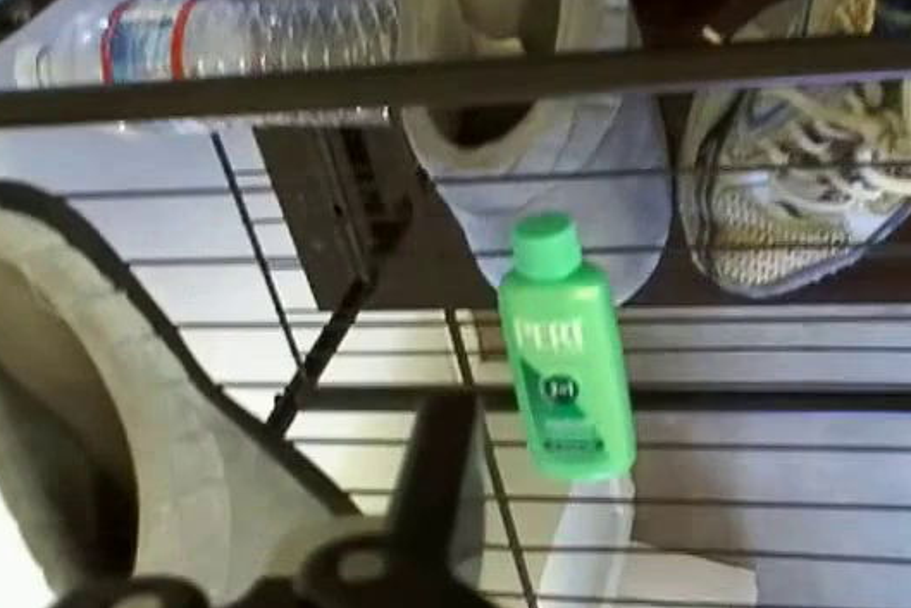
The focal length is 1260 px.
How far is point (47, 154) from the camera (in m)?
0.950
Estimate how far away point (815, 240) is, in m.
0.544
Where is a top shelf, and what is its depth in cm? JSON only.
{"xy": [789, 59], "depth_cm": 36.7}
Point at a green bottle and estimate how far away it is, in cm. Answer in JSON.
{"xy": [574, 374], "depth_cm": 42.7}
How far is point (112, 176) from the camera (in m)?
1.024
